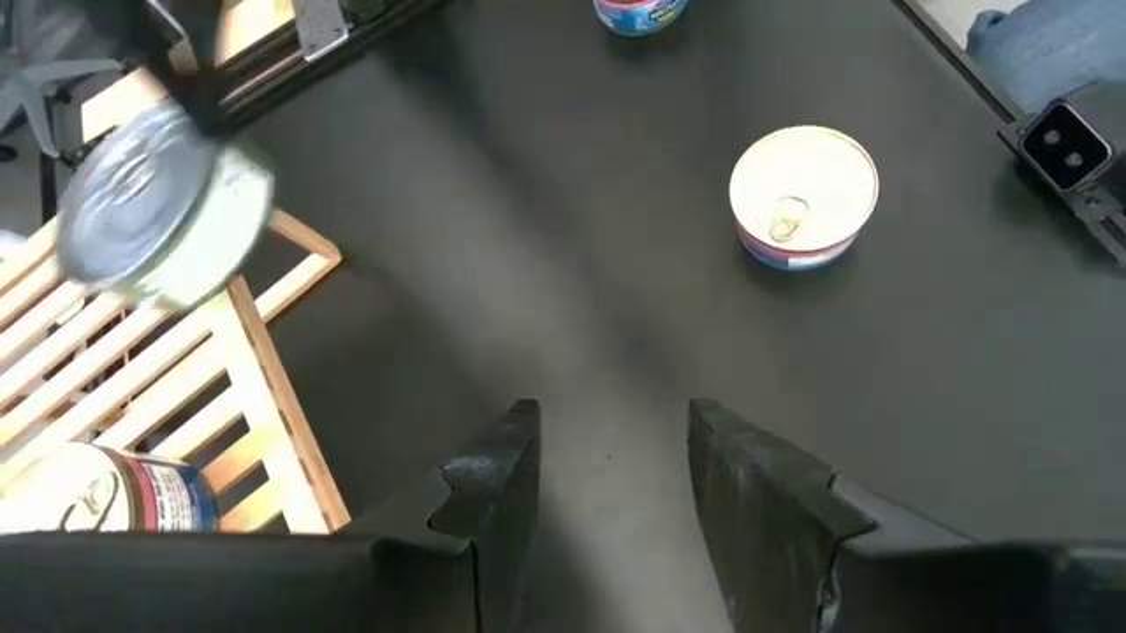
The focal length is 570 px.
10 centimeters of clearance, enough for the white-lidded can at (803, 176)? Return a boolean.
True
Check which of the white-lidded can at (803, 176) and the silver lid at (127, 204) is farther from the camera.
That would be the white-lidded can.
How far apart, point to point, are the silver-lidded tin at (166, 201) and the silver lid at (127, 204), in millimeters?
Just about 23 millimeters.
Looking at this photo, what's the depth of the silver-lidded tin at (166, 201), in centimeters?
21.6 centimeters or so.
